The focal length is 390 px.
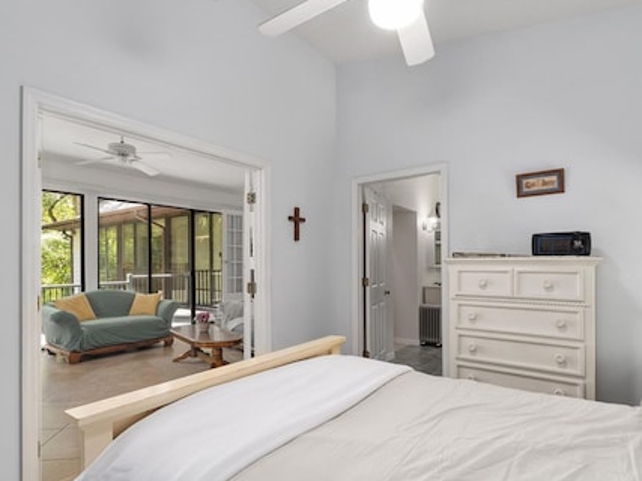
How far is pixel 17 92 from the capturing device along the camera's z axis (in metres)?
1.70

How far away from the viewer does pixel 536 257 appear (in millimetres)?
2471

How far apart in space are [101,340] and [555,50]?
545 cm

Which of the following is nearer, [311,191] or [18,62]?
[18,62]

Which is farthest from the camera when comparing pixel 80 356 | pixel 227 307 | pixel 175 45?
pixel 227 307

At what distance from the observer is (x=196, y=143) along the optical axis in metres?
2.51

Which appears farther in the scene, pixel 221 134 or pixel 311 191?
pixel 311 191

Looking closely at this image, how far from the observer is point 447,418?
126 centimetres

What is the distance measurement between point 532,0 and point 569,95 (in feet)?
2.24

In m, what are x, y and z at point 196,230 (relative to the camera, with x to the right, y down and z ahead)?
(-2.44, -0.17, 7.61)

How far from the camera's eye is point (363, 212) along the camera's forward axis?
3.78m

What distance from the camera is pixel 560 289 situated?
7.92ft

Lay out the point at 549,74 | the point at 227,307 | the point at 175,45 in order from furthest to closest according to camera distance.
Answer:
the point at 227,307 → the point at 549,74 → the point at 175,45

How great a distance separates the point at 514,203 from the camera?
302 cm

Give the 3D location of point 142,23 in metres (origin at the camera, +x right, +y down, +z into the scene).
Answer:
(-1.00, -1.20, 2.23)

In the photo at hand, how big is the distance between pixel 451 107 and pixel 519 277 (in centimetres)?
153

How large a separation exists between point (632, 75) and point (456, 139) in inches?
44.7

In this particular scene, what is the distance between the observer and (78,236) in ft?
19.5

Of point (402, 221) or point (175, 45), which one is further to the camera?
point (402, 221)

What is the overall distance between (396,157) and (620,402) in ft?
7.90

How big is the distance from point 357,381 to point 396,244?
467 centimetres

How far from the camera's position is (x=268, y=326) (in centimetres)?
295

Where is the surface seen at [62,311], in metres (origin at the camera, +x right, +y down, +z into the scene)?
(-3.05, 0.85, 4.50)
